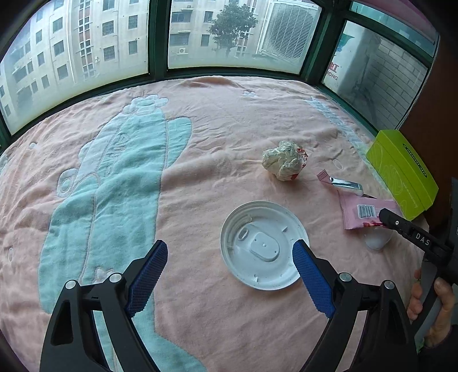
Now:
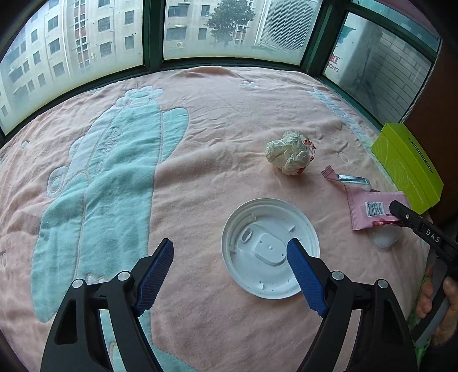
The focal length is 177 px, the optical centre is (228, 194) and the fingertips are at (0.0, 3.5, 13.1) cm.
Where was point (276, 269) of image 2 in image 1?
[269, 265]
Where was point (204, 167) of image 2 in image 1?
[205, 173]
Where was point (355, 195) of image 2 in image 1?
[348, 198]
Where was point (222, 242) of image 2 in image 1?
[221, 239]
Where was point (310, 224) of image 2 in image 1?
[301, 225]
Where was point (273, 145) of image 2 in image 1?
[268, 153]
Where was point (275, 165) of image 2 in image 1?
[270, 172]
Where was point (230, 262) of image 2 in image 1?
[228, 257]
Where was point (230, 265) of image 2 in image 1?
[228, 260]
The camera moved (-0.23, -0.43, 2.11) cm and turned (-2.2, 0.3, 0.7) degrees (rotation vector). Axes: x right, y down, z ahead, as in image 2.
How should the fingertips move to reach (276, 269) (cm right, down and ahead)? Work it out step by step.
Match in image 1: (269, 265)
Lens distortion: too large to triangulate
Estimated depth ≈ 14.7 cm
Right of the camera ≈ 4.4 cm
Down from the camera ≈ 6.9 cm
Offset = (right, down, depth) − fingertips = (4.4, 6.9, 14.7) − (0.0, 3.5, 13.1) = (4.4, 3.4, 1.6) cm
Between the fingers? no
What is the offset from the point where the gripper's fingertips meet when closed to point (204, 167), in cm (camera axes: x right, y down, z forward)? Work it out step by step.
Match in image 1: (205, 173)
Lens distortion: small
Corrected for the turn = (205, 173) rotated by (2.2, -0.3, -0.7) degrees = (204, 166)
Parallax in y = 166 − 167 = -1 px, too small to triangulate
Estimated depth ≈ 20.2 cm
Right of the camera = (x − centre x) × depth ÷ focal length = (204 − 228) × 20.2 ÷ 177 = -2.7 cm
Down from the camera = (y − centre y) × depth ÷ focal length = (167 − 194) × 20.2 ÷ 177 = -3.1 cm
Offset = (right, down, depth) − fingertips = (-2.7, -3.1, 20.2) − (0.0, 3.5, 13.1) = (-2.7, -6.6, 7.1) cm
Between the fingers? no
